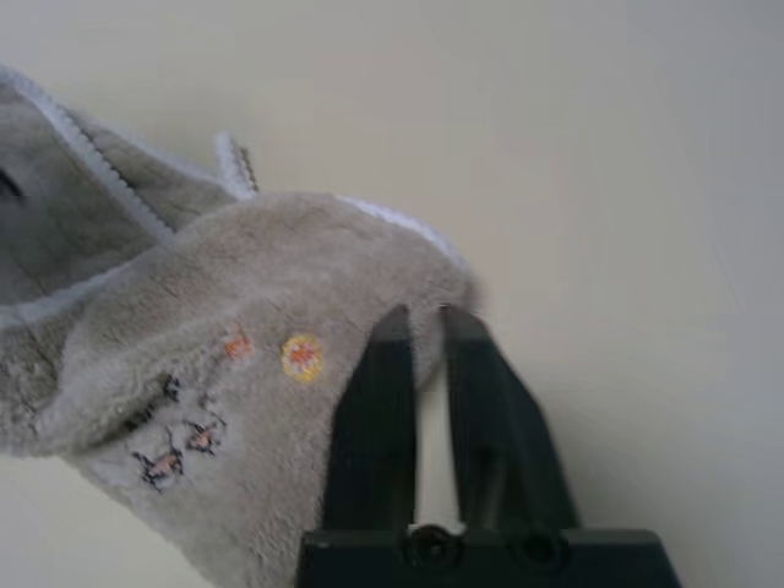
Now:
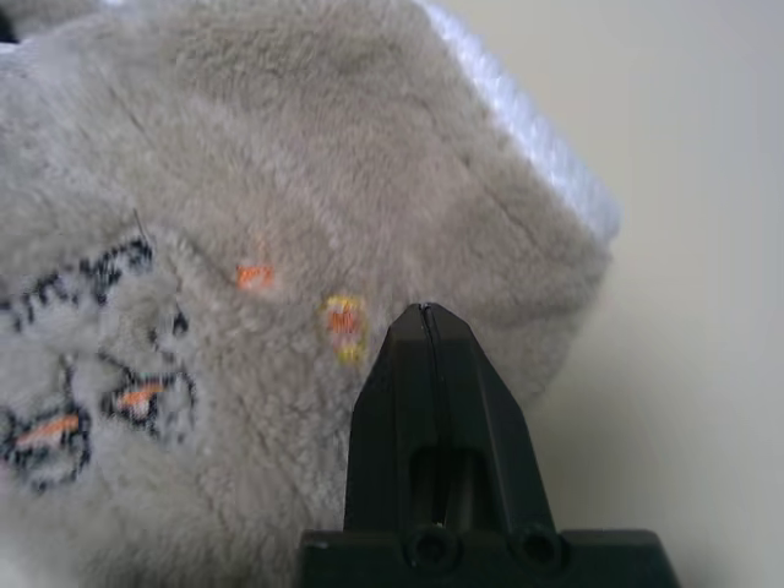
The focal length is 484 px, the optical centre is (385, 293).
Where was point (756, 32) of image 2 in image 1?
[535, 186]
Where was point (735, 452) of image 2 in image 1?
[581, 442]
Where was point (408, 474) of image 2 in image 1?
on the gripper
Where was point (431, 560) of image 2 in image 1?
on the gripper
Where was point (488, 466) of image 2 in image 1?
on the gripper
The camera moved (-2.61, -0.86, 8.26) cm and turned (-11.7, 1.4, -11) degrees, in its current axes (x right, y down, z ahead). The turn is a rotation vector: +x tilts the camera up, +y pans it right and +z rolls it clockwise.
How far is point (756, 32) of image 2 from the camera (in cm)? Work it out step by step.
Match in image 1: (535, 186)
Lens distortion: small
Corrected for the turn = (535, 186) rotated by (11.7, -1.4, 11) degrees = (559, 110)
Shift in x = 559 - 756 = -197 px
Pixels from centre = 559 - 385 = 174 px
Depth = (focal length × move right - pixels from centre × move ahead) / shift = (484 × (-2.61) - 174 × 8.26) / (-197) = (-1263.24 - 1437.24) / (-197) = -2700.48 / (-197) = 13.7 cm
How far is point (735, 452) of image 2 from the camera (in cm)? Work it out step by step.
Match in image 1: (581, 442)
Lens distortion: small
Corrected for the turn = (581, 442) rotated by (11.7, -1.4, 11) degrees = (538, 370)
Shift in x = 538 - 735 = -197 px
Pixels from centre = 538 - 385 = 153 px
Depth = (focal length × move right - pixels from centre × move ahead) / shift = (484 × (-2.61) - 153 × 8.26) / (-197) = (-1263.24 - 1263.78) / (-197) = -2527.02 / (-197) = 12.8 cm
